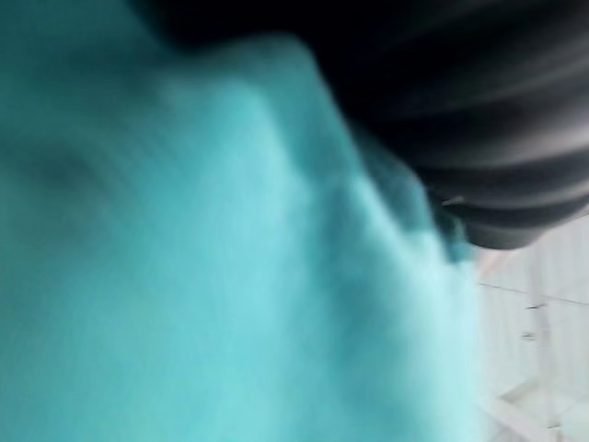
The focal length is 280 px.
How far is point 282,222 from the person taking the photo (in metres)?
0.062

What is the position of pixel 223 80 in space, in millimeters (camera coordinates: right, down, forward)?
(-16, -31, 57)

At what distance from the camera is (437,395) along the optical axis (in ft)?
0.234

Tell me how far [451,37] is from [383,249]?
0.046 meters

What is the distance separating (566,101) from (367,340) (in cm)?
6.7

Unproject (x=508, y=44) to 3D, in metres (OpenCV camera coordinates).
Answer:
(0.039, -0.035, 0.052)

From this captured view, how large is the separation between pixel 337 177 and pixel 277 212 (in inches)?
0.68

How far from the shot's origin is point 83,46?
5.2cm

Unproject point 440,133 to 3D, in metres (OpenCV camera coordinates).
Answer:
(0.033, -0.023, 0.067)

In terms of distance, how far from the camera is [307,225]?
0.065m

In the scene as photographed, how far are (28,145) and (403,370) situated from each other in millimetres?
88

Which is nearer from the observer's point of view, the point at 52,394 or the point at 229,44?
the point at 52,394

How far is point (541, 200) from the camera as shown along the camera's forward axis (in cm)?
7.7

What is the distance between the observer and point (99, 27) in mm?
53

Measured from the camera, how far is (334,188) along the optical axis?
6.6cm

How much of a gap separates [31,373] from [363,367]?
0.200ft

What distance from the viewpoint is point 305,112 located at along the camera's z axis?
0.218 feet

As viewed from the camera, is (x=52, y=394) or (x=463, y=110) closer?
(x=52, y=394)

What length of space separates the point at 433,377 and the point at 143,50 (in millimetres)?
99

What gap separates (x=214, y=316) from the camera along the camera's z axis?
0.052m
